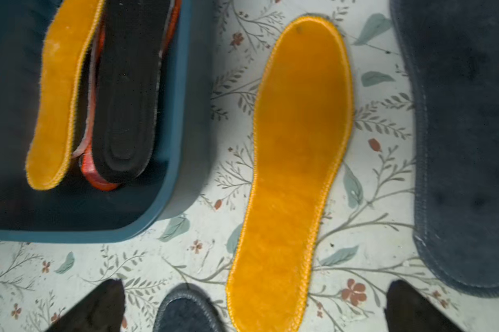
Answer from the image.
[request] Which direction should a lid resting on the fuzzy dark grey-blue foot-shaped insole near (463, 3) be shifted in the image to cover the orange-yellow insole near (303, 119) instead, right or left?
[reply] left
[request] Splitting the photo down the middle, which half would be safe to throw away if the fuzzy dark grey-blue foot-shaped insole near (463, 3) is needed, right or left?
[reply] left
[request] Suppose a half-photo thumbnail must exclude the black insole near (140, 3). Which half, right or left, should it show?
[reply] right
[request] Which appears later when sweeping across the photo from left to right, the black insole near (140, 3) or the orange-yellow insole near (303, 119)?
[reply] the orange-yellow insole
